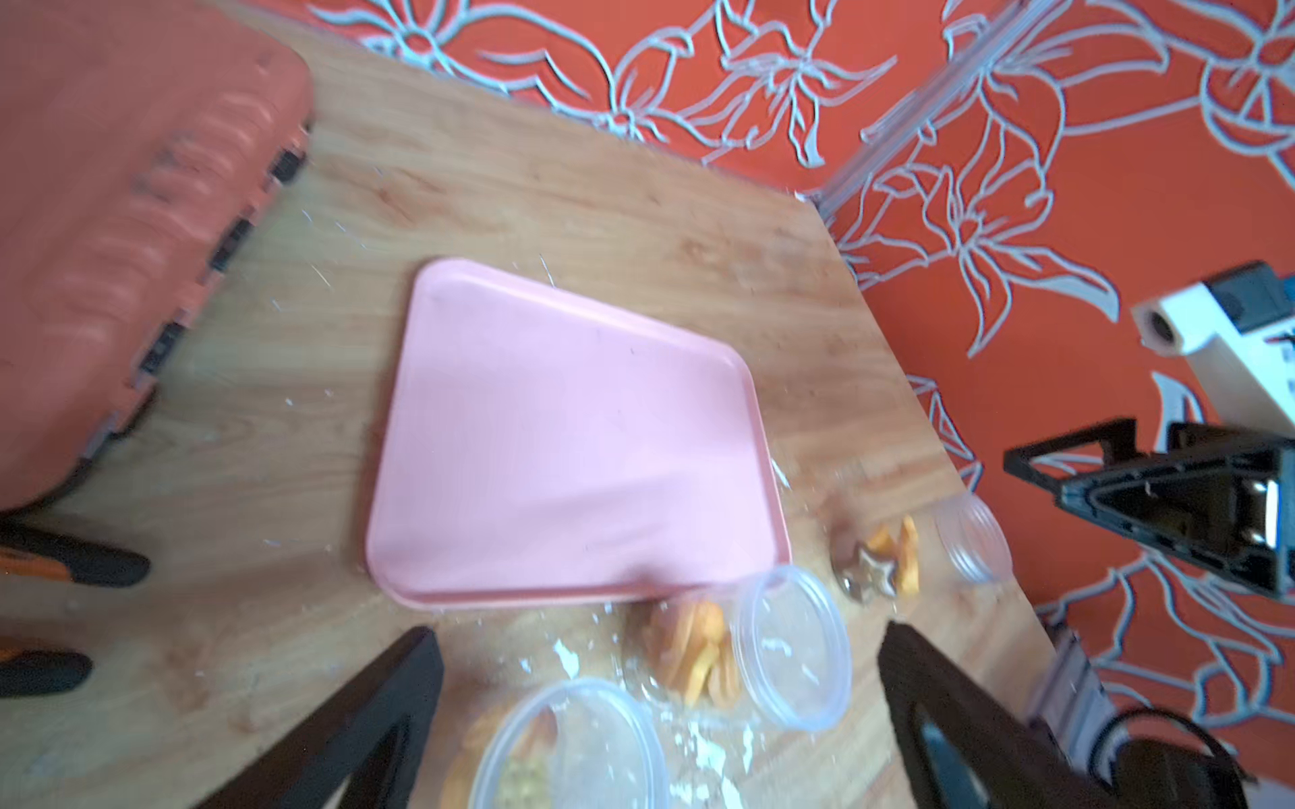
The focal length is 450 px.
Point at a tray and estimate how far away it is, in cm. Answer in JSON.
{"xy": [577, 476], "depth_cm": 31.9}
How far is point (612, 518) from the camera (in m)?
0.32
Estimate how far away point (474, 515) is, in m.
0.27
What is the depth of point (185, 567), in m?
0.20
